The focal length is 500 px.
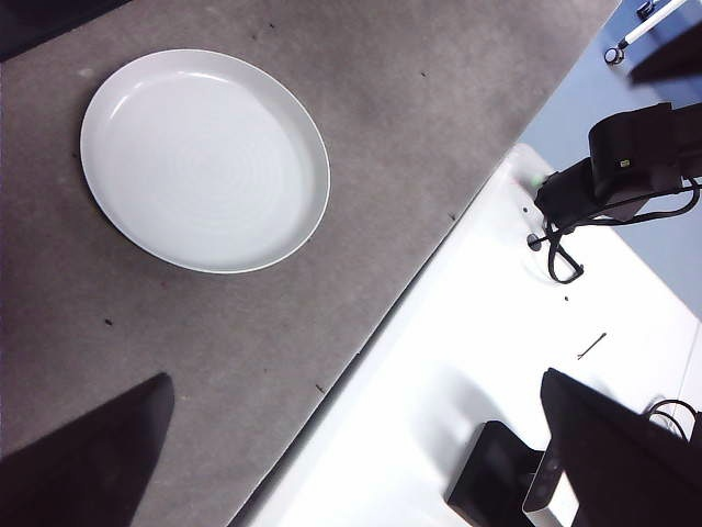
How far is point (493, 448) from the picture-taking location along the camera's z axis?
0.44 meters

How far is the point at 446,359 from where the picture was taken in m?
0.45

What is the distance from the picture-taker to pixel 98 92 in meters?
0.36

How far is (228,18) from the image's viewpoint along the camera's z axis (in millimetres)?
447

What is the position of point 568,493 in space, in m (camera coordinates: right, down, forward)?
(0.161, 0.176, 0.385)

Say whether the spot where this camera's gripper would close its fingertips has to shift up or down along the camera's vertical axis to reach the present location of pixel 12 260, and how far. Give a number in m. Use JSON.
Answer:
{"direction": "up", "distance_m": 0.032}

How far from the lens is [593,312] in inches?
21.79

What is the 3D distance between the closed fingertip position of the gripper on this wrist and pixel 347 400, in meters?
0.29

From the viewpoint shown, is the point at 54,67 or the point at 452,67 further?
the point at 452,67

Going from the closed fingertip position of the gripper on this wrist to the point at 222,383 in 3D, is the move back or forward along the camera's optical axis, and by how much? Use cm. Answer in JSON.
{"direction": "forward", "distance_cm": 23.6}

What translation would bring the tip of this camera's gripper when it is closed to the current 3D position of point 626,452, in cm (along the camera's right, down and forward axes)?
(4.6, 0.3, -3.6)

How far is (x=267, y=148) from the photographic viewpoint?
0.42m

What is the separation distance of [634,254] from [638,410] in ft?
0.62

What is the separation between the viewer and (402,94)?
51.7 centimetres

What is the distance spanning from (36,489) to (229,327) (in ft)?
0.98

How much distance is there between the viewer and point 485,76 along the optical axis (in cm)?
58.4

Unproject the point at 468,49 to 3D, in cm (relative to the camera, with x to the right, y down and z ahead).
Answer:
(12.8, -25.0, 58.3)

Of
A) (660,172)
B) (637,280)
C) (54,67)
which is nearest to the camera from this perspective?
(54,67)

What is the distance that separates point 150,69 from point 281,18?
0.15 meters

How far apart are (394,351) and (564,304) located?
0.22 m

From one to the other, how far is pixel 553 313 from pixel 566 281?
0.04 m

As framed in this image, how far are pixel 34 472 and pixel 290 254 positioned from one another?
31.7 centimetres

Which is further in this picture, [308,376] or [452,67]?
[452,67]

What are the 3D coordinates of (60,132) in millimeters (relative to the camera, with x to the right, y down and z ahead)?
(-212, -94, 356)

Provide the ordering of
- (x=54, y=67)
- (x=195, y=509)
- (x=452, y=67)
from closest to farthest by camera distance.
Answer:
1. (x=195, y=509)
2. (x=54, y=67)
3. (x=452, y=67)

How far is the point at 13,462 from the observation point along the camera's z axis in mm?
81

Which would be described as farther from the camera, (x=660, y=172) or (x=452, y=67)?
(x=452, y=67)
